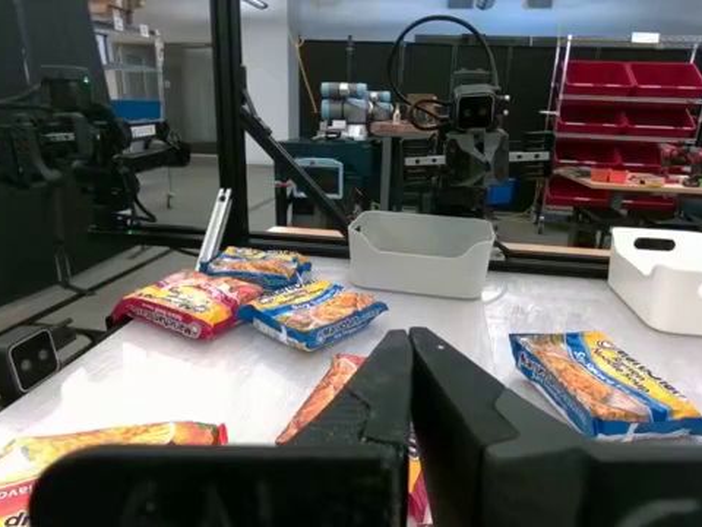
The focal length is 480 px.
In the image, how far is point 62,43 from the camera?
282.5cm

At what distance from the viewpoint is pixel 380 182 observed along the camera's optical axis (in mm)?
2960

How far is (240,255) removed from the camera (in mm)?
662

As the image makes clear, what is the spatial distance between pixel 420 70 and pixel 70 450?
417.7cm

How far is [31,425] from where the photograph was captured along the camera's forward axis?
0.35 metres

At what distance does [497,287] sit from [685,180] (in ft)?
9.56

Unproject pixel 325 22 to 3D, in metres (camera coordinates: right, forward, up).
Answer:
(-0.224, 4.186, 2.132)

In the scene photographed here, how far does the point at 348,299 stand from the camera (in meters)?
0.52

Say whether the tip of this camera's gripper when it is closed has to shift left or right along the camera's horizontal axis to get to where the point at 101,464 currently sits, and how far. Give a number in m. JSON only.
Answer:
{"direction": "left", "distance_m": 0.031}

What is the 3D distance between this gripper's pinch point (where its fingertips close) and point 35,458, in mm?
264

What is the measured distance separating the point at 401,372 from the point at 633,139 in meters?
4.28

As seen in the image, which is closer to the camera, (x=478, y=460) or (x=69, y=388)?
(x=478, y=460)

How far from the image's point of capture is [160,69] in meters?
4.06

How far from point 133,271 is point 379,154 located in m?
1.83

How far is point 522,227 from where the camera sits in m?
4.00

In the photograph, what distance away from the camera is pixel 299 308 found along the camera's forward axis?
0.50 m

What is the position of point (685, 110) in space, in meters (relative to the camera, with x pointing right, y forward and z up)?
(2.608, 3.608, 1.192)

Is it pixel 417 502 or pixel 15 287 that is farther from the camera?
pixel 15 287

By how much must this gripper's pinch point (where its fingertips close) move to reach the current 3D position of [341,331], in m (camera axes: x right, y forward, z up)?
(-0.022, 0.376, -0.051)

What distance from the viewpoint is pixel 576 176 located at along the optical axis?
3.04m

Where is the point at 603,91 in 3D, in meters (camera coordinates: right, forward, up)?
(2.030, 3.742, 1.382)

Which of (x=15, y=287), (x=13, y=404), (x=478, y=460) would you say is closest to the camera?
(x=478, y=460)

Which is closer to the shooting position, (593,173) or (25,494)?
(25,494)

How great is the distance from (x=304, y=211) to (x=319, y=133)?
48.9cm

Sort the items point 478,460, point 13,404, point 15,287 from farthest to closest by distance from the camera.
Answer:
point 15,287 > point 13,404 > point 478,460

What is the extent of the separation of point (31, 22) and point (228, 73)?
8.809ft

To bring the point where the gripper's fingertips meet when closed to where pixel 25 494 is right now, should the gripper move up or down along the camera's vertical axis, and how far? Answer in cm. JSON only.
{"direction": "down", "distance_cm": 10.0}
